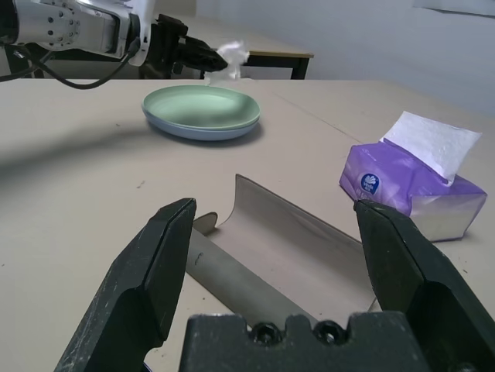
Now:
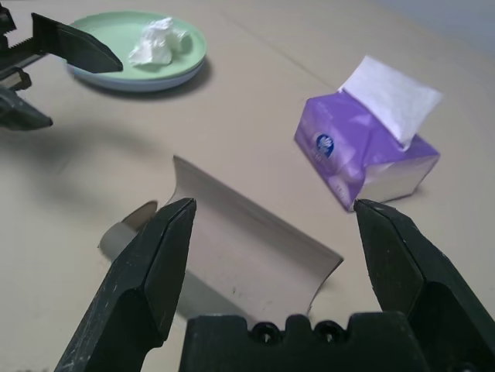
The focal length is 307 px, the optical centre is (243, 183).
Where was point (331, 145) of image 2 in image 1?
[376, 182]
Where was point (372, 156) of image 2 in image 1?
[417, 189]
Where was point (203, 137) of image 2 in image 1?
[256, 176]
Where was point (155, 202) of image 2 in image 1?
[215, 214]
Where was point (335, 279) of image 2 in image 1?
hidden
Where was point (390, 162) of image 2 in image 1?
[436, 195]
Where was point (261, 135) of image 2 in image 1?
[308, 179]
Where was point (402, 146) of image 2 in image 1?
[446, 181]
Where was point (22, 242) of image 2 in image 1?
[102, 233]
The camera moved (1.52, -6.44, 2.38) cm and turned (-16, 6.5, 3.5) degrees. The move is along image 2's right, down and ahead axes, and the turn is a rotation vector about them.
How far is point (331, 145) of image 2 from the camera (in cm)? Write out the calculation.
Match in image 1: (376, 182)
Lens distortion: small
With the camera's turn undone = (376, 182) rotated by (16, -6.5, -3.5) degrees = (338, 89)
Parallax in y = 89 - 145 = -56 px
Pixels from centre = 89 - 183 = -94 px
Depth = (focal length * move down - pixels from centre * move ahead) / parallax = (307 * (-6.44) - (-94) * 2.38) / (-56) = (-1977.08 - (-223.72)) / (-56) = -1753.36 / (-56) = 31.3 cm
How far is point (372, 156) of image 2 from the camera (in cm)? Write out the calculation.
Match in image 1: (417, 189)
Lens distortion: small
With the camera's turn undone = (417, 189) rotated by (16, -6.5, -3.5) degrees = (376, 94)
Parallax in y = 94 - 156 = -62 px
Pixels from centre = 94 - 183 = -89 px
Depth = (focal length * move down - pixels from centre * move ahead) / parallax = (307 * (-6.44) - (-89) * 2.38) / (-62) = (-1977.08 - (-211.82)) / (-62) = -1765.26 / (-62) = 28.5 cm
